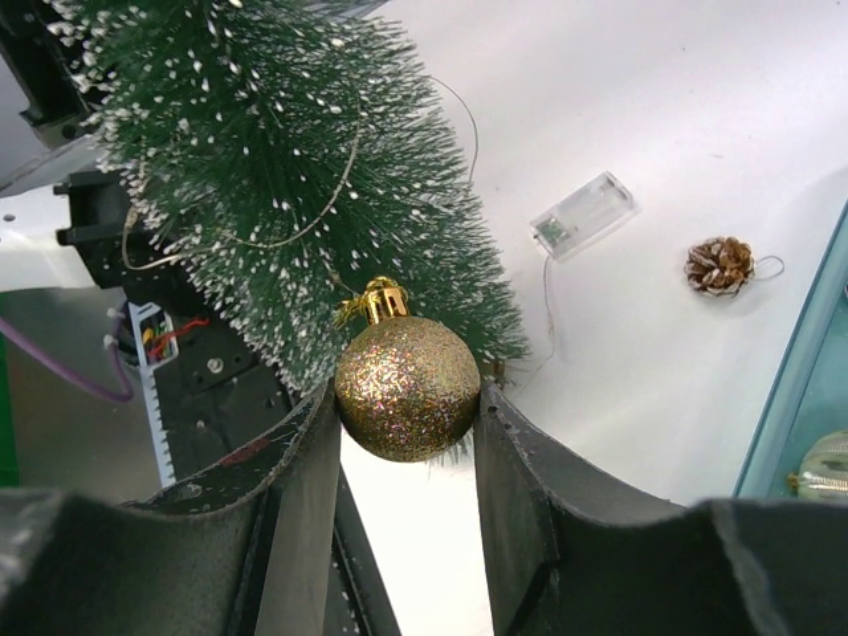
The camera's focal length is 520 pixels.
Which vertical edge of the frame is not the closest one to the pine cone, right or left? -> left
With y growing downward, would a filter keeping objects whose y is greater than the y of the gold glitter ball keep the pine cone? -> no
If the gold glitter ball got shoved toward the tree, would it move to the right from the camera's view? -> no
If the gold glitter ball drifted to the right in the image and the tree didn't move, would the two get closer horizontally? -> no
If the arm drove the camera straight at either of the gold glitter ball or the pine cone at the same speed, which would leave less time to stop before impact? -> the gold glitter ball
Which side edge of the image, left or right, would the pine cone reach first if pushed sideways along the shortest route out? -> right
